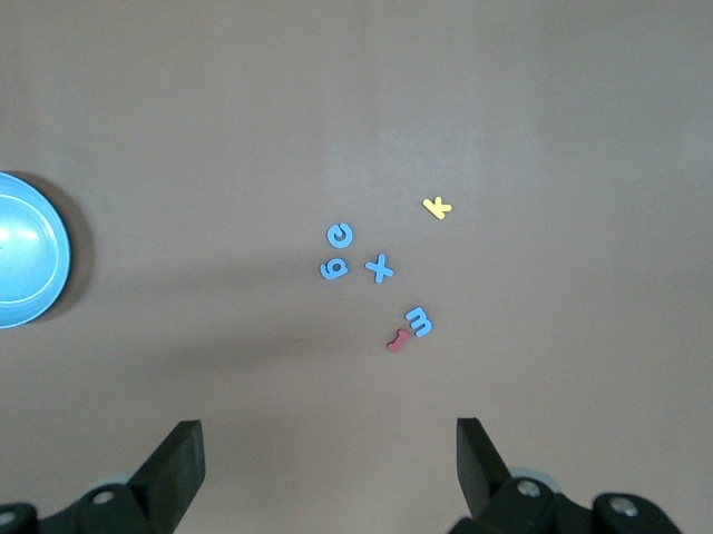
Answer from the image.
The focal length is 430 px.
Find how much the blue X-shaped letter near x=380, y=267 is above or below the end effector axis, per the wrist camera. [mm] up 15 millimetres
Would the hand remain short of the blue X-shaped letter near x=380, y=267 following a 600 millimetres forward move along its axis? no
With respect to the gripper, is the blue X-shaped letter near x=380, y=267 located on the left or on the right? right
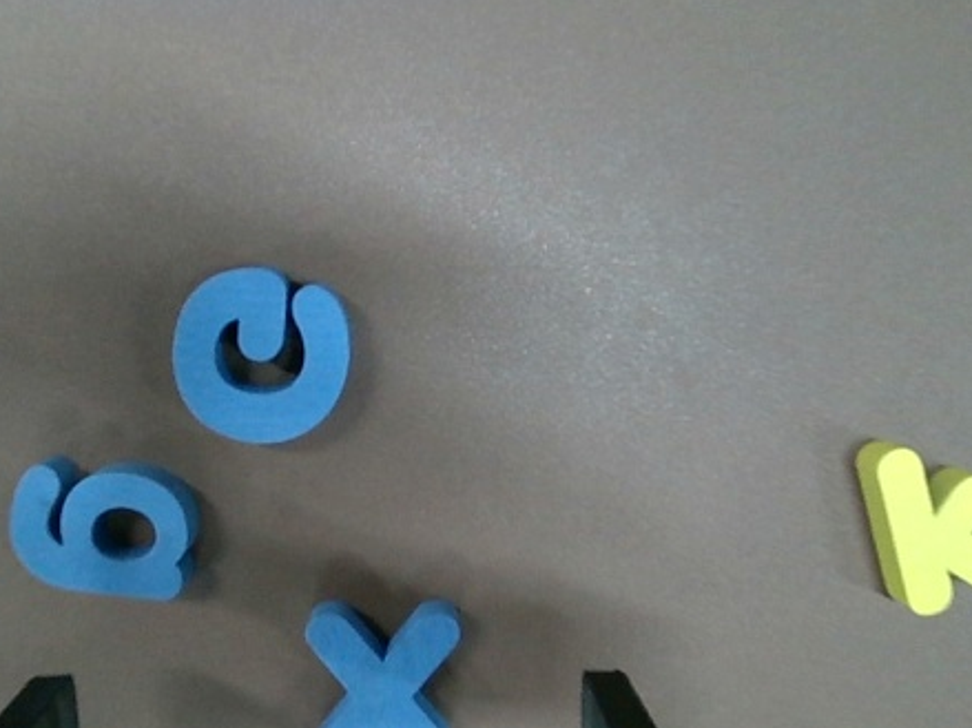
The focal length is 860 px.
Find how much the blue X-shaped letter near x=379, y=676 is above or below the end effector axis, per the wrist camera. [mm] up 4 millimetres
